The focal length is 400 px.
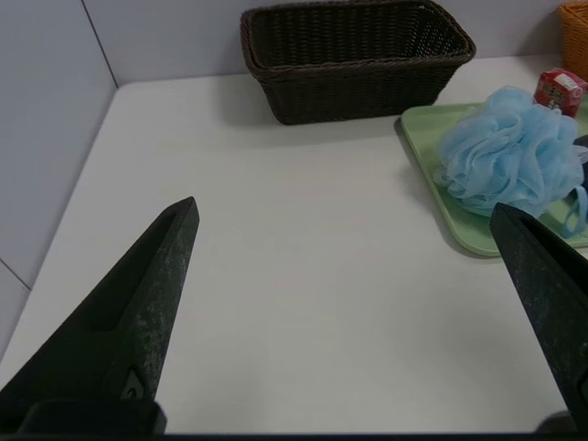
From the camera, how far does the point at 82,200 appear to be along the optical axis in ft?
1.573

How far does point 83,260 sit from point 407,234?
0.337 metres

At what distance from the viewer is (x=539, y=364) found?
0.309 m

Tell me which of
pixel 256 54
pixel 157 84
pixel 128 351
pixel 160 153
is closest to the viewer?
pixel 128 351

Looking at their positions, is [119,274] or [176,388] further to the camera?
[176,388]

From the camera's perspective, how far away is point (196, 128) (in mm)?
570

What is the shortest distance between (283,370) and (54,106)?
403 mm

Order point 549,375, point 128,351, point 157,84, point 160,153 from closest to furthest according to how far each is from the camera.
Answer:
point 128,351, point 549,375, point 160,153, point 157,84

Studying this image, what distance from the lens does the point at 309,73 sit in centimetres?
46.9

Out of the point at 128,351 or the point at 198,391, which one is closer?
the point at 128,351

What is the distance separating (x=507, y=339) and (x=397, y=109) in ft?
1.144

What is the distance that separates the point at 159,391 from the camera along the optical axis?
31.9 centimetres

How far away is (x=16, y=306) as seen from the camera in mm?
375

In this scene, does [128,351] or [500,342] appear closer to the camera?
[128,351]

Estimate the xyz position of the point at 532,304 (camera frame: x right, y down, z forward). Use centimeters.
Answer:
(6.1, 2.1, 9.7)

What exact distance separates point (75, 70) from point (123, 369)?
0.573m

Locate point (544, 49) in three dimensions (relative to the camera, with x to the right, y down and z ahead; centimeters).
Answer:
(44.5, -30.3, 67.5)

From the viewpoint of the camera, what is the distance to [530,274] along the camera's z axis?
3.83 inches

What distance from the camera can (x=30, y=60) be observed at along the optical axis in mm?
432

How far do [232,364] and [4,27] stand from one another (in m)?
0.390

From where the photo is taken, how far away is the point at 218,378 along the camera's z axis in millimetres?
322

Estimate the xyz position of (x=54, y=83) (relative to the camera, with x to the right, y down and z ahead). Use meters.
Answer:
(-0.282, -0.162, 0.478)

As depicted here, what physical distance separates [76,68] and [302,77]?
30.5 cm
